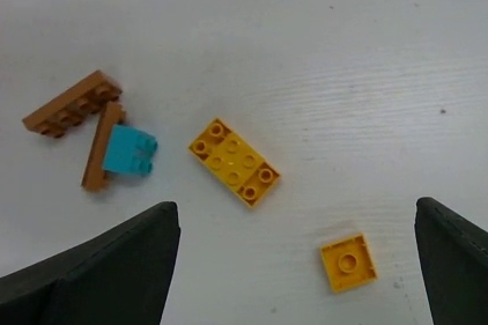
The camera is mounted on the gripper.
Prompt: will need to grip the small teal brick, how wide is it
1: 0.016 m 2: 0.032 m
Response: 2

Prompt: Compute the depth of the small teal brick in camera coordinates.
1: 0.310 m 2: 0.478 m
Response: 1

